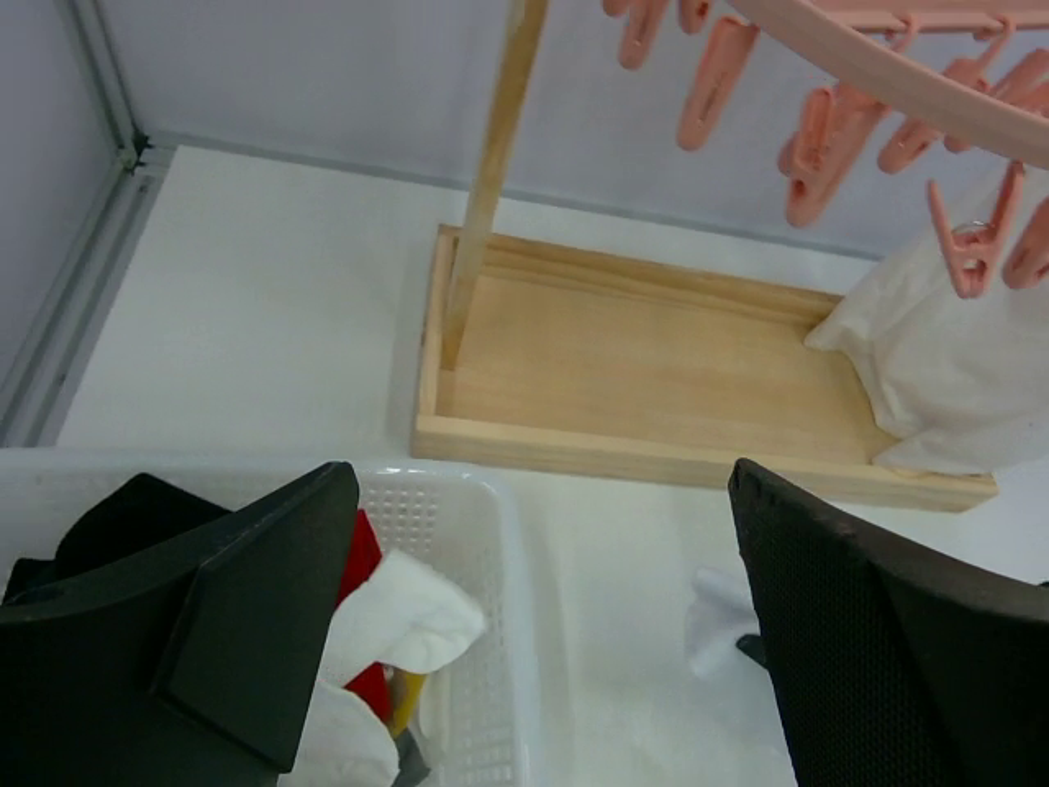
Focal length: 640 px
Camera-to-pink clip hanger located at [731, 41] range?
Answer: about 273 mm
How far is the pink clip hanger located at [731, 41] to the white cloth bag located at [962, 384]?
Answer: about 502 mm
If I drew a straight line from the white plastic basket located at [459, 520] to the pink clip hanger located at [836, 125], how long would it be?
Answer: about 335 mm
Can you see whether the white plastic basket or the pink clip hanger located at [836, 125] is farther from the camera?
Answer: the white plastic basket
